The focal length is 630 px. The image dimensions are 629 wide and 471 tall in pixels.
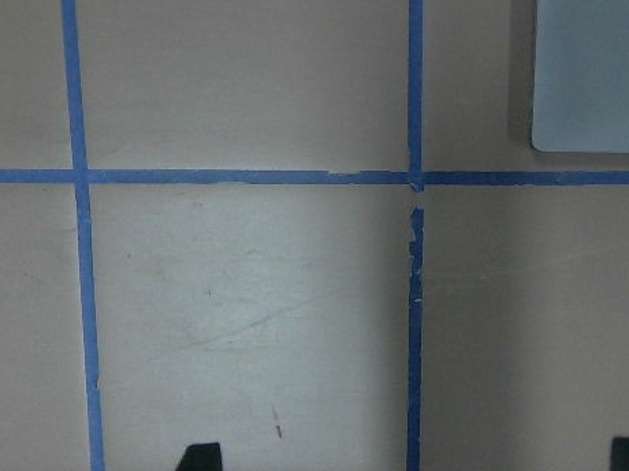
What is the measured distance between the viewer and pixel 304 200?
459 mm

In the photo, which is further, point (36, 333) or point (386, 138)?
point (36, 333)

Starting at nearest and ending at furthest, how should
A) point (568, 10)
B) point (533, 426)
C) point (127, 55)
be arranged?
1. point (568, 10)
2. point (127, 55)
3. point (533, 426)

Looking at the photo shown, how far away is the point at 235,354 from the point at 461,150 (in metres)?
0.225

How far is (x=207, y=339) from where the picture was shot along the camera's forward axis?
1.580ft

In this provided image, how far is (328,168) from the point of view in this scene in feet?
1.487

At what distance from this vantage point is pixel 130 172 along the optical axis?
1.519 ft

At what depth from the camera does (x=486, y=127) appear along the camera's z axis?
0.441 metres

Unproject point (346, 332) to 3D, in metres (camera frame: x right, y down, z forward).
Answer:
(0.024, 0.073, 0.474)

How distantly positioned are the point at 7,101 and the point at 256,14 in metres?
0.185

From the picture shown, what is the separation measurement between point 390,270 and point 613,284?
166 mm

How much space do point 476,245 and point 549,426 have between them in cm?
15.5

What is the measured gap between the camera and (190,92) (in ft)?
1.477

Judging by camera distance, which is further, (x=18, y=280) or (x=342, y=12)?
(x=18, y=280)

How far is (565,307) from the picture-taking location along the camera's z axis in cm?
46.0

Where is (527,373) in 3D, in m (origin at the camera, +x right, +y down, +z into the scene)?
(0.161, 0.105, 0.471)

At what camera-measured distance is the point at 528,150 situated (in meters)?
0.442

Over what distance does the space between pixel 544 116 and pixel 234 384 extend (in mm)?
300

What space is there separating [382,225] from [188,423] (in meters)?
0.212

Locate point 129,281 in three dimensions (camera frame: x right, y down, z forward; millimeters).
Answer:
(-135, 34, 478)

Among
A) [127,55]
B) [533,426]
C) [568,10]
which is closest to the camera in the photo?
[568,10]

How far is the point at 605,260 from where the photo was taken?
0.452 meters
